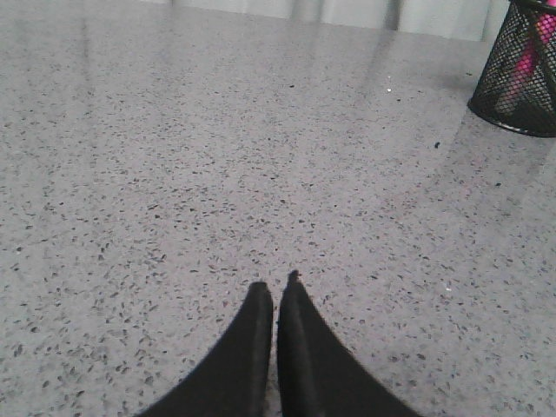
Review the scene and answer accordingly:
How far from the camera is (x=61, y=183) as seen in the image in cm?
21.9

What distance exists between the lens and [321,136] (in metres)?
0.30

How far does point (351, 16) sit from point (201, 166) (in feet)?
1.44

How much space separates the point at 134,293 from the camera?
16.9 cm

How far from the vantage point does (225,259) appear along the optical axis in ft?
0.63

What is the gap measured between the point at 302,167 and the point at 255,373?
20.1 cm

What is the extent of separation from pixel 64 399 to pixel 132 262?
0.06 m

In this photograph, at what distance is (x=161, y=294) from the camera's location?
171 mm

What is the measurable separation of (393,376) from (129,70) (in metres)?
0.30

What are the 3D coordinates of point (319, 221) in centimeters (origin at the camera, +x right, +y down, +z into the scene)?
(2.1, 1.6, 22.3)

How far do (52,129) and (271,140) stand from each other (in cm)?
13.5

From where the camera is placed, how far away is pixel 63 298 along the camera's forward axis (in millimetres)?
163

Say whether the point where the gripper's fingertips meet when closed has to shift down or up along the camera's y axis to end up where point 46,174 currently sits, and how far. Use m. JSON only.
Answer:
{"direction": "up", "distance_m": 0.042}

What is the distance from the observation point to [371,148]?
0.30m

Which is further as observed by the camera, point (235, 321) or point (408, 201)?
point (408, 201)

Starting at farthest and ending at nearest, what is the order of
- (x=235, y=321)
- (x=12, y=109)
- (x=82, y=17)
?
(x=82, y=17) → (x=12, y=109) → (x=235, y=321)

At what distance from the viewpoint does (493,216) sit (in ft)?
0.82

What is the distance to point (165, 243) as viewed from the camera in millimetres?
194

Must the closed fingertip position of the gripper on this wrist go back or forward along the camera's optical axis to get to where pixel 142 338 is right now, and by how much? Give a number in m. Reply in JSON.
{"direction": "forward", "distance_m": 0.038}

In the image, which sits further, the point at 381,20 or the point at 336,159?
the point at 381,20

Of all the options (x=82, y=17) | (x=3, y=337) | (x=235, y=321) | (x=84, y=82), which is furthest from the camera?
(x=82, y=17)

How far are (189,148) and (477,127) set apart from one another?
241mm

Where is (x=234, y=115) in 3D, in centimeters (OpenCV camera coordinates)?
(-3.2, -5.5, 31.2)

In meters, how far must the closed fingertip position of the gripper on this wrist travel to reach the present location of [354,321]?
0.07

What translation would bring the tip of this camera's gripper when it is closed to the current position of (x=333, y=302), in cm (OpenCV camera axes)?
(2.3, 1.4, 6.3)

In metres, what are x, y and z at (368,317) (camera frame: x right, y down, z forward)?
(0.037, 0.052, 0.176)
